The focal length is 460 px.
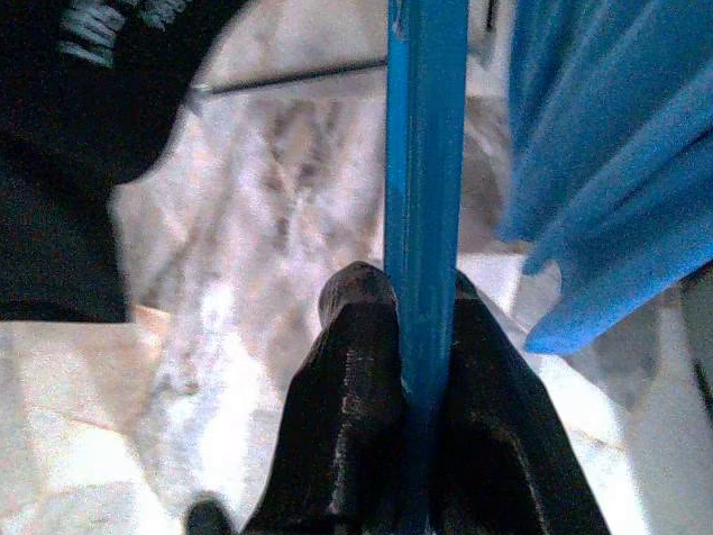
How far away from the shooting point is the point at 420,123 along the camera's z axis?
0.060 m

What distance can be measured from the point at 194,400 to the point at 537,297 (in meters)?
0.580

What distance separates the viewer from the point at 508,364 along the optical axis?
63 millimetres

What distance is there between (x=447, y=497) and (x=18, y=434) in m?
0.916

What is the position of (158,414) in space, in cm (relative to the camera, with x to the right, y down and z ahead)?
(-31.9, 23.7, 73.9)

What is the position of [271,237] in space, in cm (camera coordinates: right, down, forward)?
(-14.9, -5.2, 79.6)

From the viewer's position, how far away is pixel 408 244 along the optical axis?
0.202 feet

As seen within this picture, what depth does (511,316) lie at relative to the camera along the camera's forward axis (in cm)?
73.9

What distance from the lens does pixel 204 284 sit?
0.785 m

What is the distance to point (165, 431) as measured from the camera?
0.732 metres

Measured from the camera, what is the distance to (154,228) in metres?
0.817

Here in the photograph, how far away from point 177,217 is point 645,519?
88.0cm

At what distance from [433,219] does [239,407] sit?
0.736 metres

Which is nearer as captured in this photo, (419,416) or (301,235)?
(419,416)

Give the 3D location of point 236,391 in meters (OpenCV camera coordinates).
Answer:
(-0.194, 0.200, 0.739)

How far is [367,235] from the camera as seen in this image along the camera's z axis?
2.575 ft

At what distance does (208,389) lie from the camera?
2.436 ft

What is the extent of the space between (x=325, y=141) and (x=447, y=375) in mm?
809

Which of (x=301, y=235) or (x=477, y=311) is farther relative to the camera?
(x=301, y=235)

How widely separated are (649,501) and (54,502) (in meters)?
0.899

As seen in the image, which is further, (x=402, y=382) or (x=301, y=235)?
(x=301, y=235)
